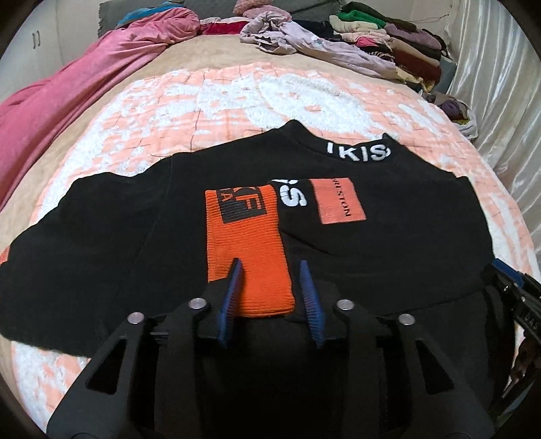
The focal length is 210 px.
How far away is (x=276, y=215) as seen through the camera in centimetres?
14.1

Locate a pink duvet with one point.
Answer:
[68,91]

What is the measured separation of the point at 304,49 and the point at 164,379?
842mm

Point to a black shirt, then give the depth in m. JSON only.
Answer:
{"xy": [118, 220], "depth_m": 0.127}

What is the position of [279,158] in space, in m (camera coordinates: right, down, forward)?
(0.008, -0.050, 0.179)

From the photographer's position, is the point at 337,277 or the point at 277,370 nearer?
the point at 277,370

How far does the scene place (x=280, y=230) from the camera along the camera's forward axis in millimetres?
138

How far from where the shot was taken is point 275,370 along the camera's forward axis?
9.1 cm

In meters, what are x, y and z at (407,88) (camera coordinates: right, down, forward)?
(0.539, -0.496, 0.569)

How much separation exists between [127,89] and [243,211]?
48.8 centimetres

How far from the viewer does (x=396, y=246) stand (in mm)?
145

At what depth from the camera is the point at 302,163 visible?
180 millimetres

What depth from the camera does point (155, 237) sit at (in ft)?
0.41

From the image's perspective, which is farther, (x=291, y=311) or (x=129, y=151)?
(x=129, y=151)

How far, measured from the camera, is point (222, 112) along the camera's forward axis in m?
0.25

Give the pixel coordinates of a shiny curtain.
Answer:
(490,101)

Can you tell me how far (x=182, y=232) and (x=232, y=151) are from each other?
0.286 feet

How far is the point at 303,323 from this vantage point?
110mm

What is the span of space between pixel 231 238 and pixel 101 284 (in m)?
0.10

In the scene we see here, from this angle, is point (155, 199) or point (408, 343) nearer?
point (408, 343)
